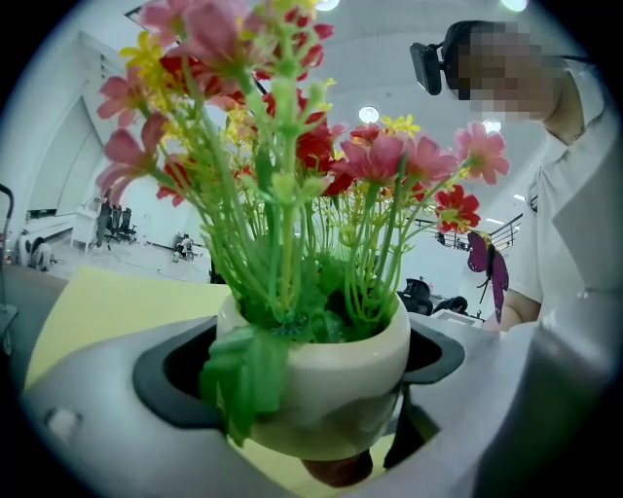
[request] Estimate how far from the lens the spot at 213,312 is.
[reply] approximately 49.3 cm
